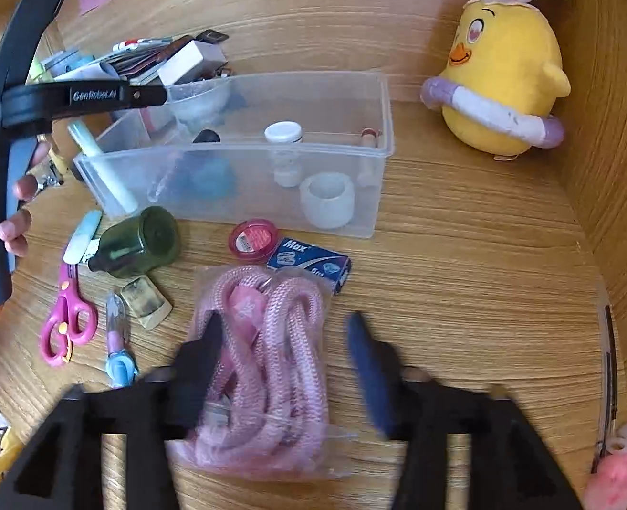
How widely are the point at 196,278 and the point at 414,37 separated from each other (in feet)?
1.24

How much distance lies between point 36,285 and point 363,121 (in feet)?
1.25

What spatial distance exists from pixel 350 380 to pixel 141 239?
0.483 feet

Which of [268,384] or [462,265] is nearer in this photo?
[268,384]

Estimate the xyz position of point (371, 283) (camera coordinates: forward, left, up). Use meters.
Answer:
(0.183, -0.037, -0.018)

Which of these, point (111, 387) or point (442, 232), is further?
point (442, 232)

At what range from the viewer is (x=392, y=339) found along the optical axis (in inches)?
6.24

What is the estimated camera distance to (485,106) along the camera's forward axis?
191mm

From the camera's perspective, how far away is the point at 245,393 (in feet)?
0.38

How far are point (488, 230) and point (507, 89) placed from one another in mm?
126

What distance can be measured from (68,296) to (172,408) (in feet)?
0.64

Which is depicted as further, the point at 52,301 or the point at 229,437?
the point at 52,301

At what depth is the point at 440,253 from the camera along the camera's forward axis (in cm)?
19.4

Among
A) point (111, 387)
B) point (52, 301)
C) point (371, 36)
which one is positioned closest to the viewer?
point (111, 387)

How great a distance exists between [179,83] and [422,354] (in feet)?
1.34

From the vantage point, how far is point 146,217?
0.539 ft

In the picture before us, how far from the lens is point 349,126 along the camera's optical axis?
0.29 m

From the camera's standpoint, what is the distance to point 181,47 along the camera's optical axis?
285mm

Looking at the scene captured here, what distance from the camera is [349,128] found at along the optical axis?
0.30 metres

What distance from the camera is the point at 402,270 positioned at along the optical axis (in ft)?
0.61

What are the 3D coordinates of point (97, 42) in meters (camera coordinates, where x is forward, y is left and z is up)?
(0.315, 0.377, 0.385)

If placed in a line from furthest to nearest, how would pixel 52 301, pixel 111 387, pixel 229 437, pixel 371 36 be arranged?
1. pixel 371 36
2. pixel 52 301
3. pixel 111 387
4. pixel 229 437

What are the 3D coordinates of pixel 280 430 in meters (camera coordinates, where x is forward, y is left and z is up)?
(0.109, 0.012, -0.075)
